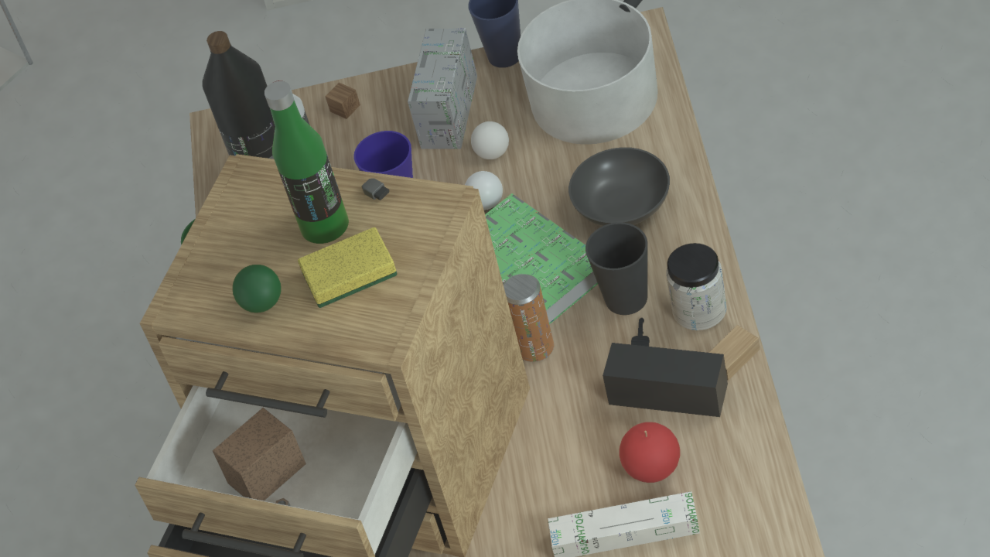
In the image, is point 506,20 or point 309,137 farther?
point 506,20

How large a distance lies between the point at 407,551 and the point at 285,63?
204.3 cm

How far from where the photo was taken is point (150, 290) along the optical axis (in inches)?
156.99

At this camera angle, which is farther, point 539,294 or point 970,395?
point 970,395

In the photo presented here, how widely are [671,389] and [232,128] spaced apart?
0.761m

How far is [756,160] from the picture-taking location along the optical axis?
12.920ft

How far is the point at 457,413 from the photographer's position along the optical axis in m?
2.512

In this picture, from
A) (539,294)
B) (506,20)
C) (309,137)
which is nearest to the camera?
(309,137)

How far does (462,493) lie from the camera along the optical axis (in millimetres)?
2573

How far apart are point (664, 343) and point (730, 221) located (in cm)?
110.5

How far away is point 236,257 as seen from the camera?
2.463m

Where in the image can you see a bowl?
(619, 186)

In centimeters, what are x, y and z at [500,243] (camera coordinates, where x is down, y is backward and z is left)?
(-5.0, -290.7, -0.7)

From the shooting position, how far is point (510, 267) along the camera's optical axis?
2.874m

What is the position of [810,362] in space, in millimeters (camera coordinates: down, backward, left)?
(148, -3609, -557)

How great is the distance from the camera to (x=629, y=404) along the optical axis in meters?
2.720

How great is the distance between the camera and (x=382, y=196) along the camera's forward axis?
8.132ft

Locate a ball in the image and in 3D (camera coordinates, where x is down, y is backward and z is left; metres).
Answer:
[489,140], at (-0.204, -3.018, 0.007)

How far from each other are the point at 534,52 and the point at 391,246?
757 millimetres
